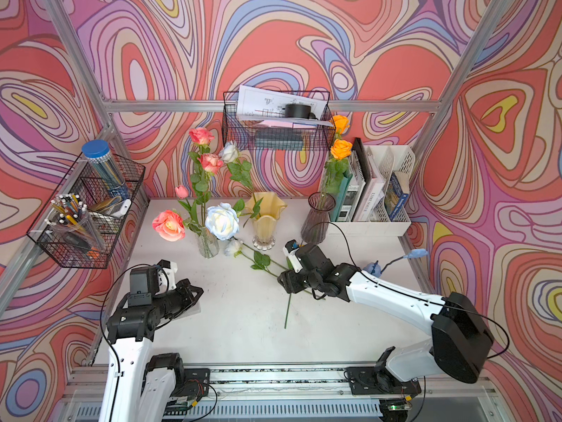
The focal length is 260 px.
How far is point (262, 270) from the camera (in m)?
0.983
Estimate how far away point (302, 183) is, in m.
1.213
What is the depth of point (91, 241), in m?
0.691
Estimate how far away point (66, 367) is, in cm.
75.0
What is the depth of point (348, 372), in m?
0.762
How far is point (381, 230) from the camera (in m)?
1.066
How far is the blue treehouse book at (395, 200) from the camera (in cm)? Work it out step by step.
Edges: (389, 219), (401, 181)
Physical size ≈ 16.1 cm
Size in the image = √((401 - 389)² + (219 - 181)²) = 40 px
Distance from the camera = focal length · physical size / size in the image = 260 · 16.1 / 40 = 104.7 cm
